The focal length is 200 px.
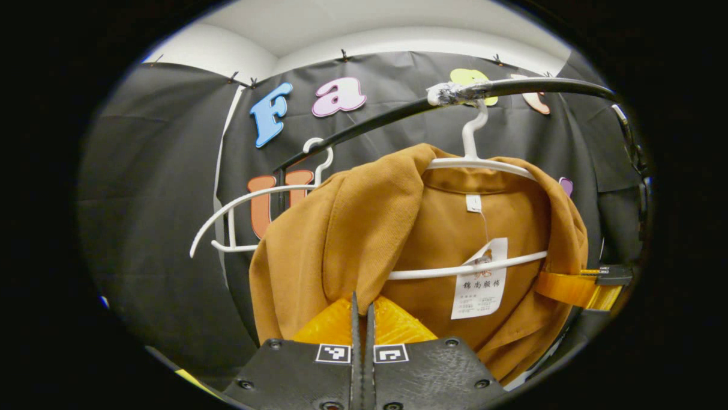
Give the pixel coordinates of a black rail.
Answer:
[522, 86]

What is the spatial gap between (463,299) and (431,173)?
12.5 cm

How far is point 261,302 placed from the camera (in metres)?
0.122

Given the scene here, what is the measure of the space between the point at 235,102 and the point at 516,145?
127.2 cm

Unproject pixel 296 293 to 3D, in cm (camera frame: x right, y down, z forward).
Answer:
(-4.4, 6.5, 10.8)

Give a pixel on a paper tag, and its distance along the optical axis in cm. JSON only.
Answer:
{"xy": [480, 284], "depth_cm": 13.1}

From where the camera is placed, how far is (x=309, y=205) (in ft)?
0.405

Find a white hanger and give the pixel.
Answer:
(483, 163)

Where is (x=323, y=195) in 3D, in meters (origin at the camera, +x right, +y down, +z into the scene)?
(-0.025, -0.007, 0.120)

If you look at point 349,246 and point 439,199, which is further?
point 439,199

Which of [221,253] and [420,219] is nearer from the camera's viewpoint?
[420,219]

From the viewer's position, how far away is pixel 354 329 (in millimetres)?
82

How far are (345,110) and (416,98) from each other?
0.838ft

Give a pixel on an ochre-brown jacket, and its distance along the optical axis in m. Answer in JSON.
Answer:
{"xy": [366, 229], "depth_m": 0.114}

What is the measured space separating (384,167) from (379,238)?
49 millimetres

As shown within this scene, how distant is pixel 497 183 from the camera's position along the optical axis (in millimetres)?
146

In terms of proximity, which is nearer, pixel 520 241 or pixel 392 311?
pixel 392 311

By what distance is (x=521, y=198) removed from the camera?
0.459ft

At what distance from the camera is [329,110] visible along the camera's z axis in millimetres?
620

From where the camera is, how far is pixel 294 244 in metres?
0.117

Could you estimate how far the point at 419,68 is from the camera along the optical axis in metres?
0.556
